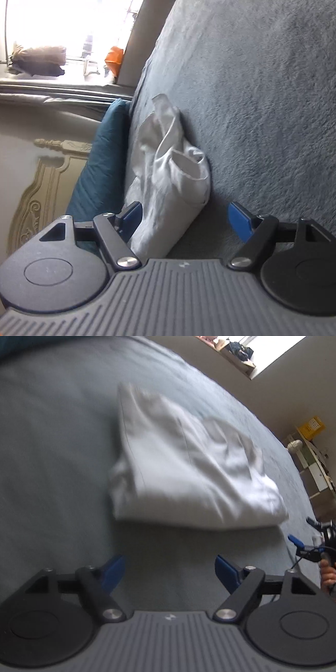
Straight-line distance, the teal pillow @ 98,168 to the ornate headboard @ 41,186: thirty-three inches.
Straight-line distance, the spot at pixel 328,89 to the spot at pixel 219,250: six inches.
Straight-line distance, the spot at pixel 48,75 to the spot at pixel 121,56: thirty-five inches.
Straight-line distance, the spot at pixel 199,226 to the spot at pixel 124,22: eighty-eight inches.
Seen from the camera, the teal pillow @ 98,168 lies at a depth of thirty-six inches.
